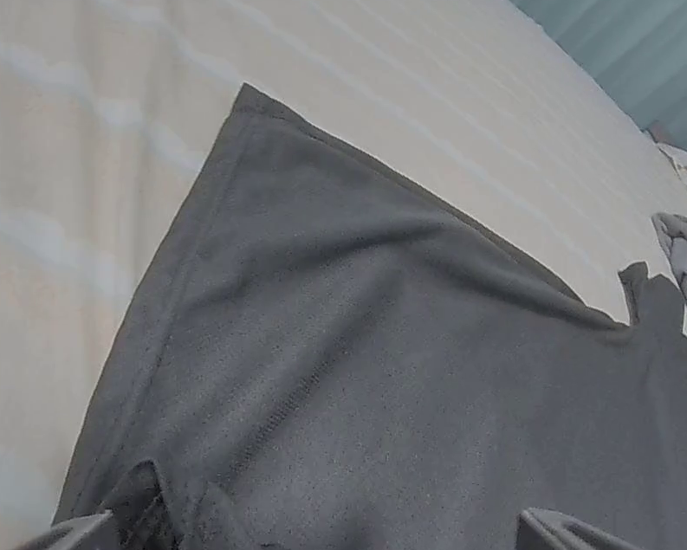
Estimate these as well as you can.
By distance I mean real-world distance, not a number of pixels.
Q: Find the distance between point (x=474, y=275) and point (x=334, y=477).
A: 14.4 cm.
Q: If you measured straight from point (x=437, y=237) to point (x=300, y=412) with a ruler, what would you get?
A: 12.8 cm.
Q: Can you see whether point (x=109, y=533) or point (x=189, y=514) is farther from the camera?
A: Point (x=189, y=514).
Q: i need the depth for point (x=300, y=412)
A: 15.7 cm.
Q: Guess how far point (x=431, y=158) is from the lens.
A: 31.4 cm.
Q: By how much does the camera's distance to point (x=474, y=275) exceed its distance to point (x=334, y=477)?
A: 9.9 cm.
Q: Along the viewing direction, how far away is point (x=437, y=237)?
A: 24.1 cm.
